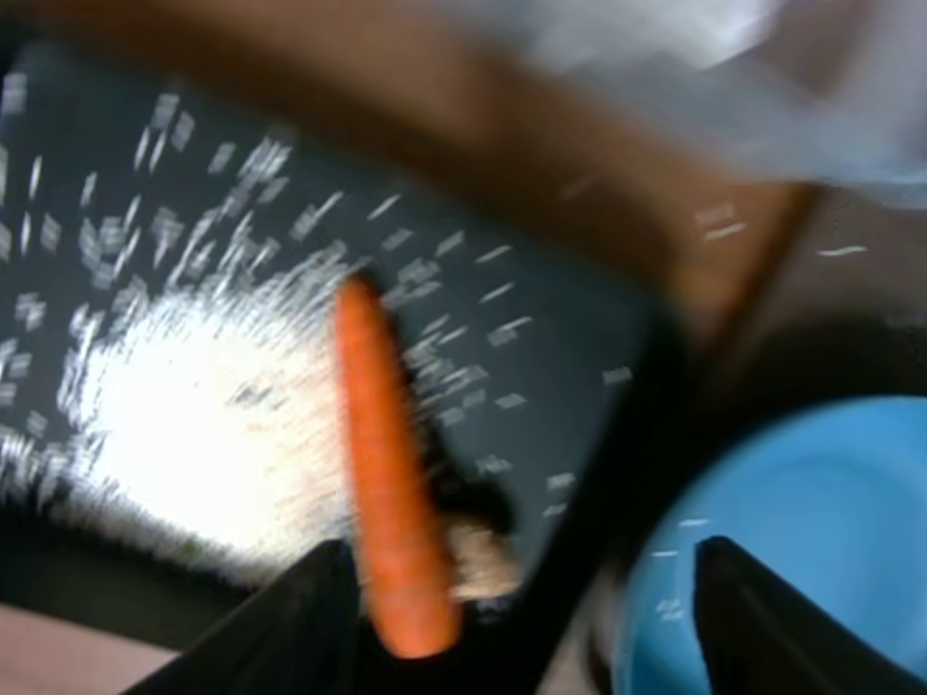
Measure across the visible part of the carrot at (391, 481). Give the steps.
Physical size ~ 14.0 cm
Edge pixels: (358, 279), (421, 656)
Size in pixels = sqrt((421 - 358)**2 + (656 - 279)**2) = 382 px
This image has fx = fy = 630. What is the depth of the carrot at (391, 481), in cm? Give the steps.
Depth = focal length * physical size / size in pixels = 630 * 14.0 / 382 = 23.1 cm
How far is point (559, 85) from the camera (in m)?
0.241
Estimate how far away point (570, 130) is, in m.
0.245
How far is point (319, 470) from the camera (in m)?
0.255
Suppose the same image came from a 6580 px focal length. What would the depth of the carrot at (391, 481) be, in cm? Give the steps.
Depth = focal length * physical size / size in pixels = 6580 * 14.0 / 382 = 241.2 cm
